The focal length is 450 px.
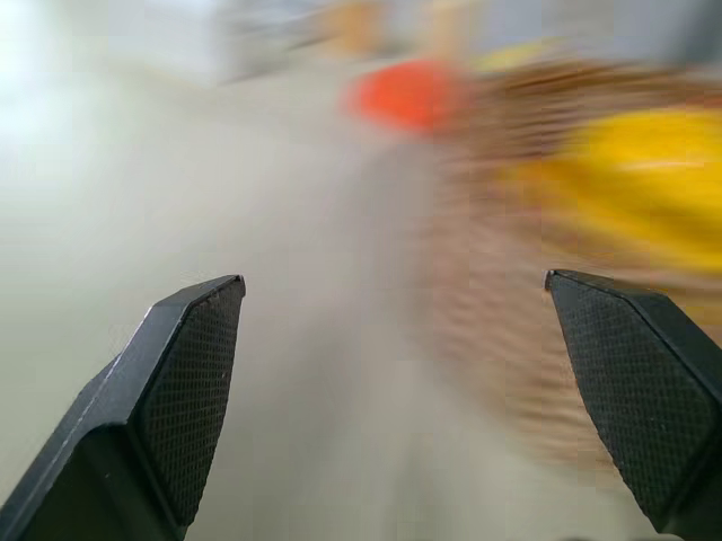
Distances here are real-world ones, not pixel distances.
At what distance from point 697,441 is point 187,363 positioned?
0.242 feet

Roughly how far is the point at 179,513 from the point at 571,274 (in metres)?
0.086

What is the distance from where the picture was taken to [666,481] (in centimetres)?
6.5

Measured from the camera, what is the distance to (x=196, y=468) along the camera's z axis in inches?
2.81

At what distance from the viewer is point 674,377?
0.063 metres

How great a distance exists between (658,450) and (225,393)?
0.245 feet

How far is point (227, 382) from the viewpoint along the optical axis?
3.54 inches

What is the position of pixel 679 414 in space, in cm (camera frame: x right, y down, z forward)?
(4.6, 2.0, 6.2)

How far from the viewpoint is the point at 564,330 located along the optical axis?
97 millimetres

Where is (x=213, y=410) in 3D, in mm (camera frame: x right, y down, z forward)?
(-26, 26, 80)

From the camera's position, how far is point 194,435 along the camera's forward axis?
0.071m

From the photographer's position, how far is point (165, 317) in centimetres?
7.0

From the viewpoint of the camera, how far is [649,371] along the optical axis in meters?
0.068

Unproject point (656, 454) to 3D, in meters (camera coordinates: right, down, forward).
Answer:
(0.045, 0.028, 0.066)

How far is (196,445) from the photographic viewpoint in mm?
72
